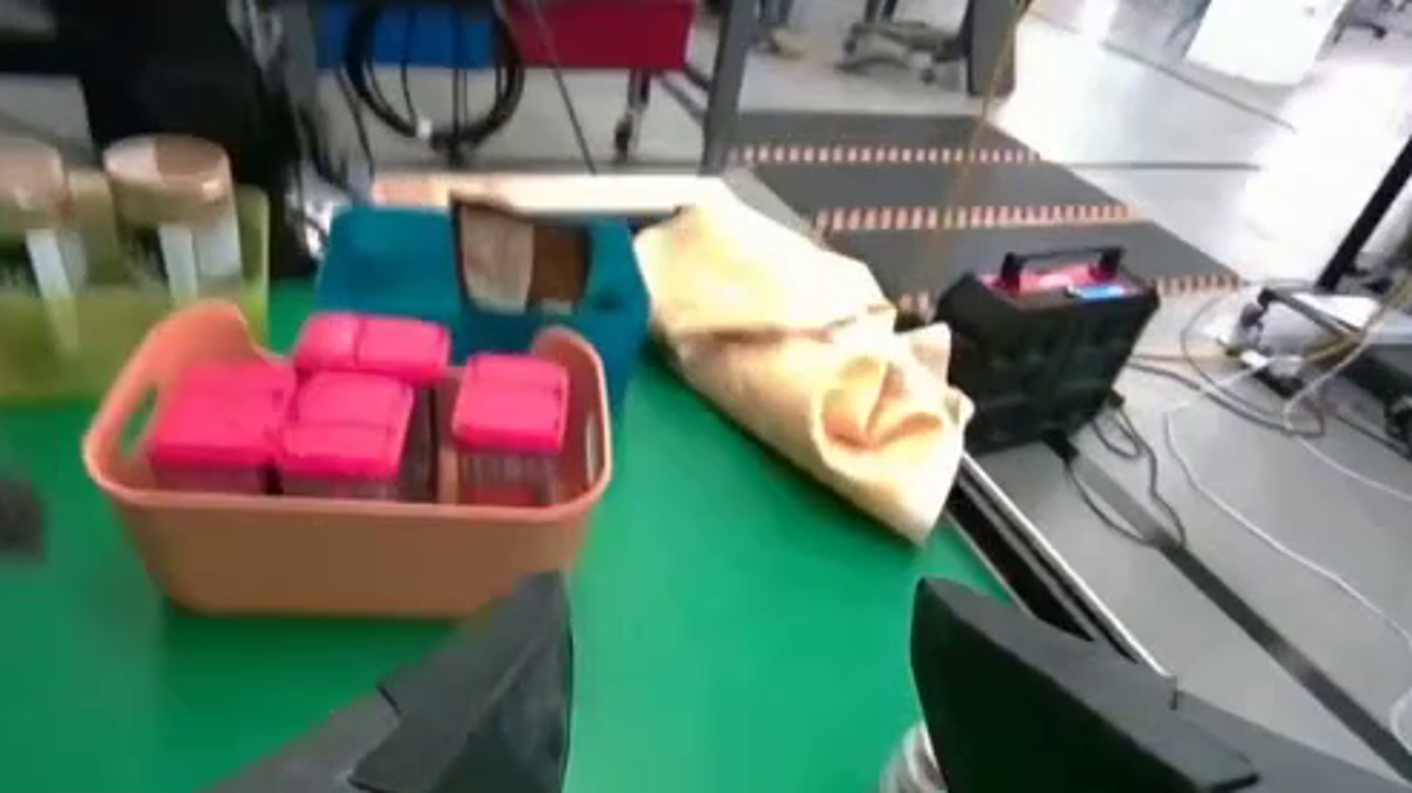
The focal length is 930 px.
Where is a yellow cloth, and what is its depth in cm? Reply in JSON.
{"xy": [769, 307], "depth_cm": 57.1}
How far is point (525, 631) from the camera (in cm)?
8.6
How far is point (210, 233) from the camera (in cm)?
48.3
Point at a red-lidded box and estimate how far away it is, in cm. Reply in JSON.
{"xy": [514, 387], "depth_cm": 41.6}
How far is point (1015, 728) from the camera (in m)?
0.08
